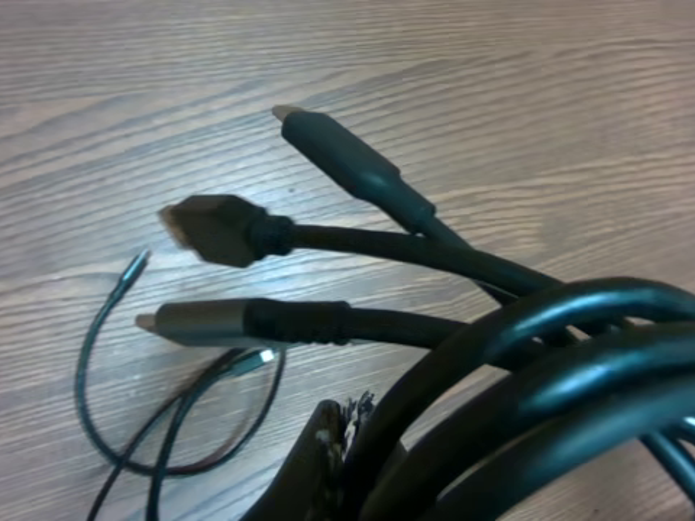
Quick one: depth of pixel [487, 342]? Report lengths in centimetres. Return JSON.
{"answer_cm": 6.8}
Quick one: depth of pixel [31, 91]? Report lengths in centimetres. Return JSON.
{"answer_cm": 33.4}
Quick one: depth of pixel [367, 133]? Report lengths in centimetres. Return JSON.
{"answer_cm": 39.8}
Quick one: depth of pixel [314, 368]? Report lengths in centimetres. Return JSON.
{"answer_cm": 36.8}
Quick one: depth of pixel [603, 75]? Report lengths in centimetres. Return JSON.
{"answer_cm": 47.7}
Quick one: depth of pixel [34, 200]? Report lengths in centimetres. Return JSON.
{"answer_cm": 32.8}
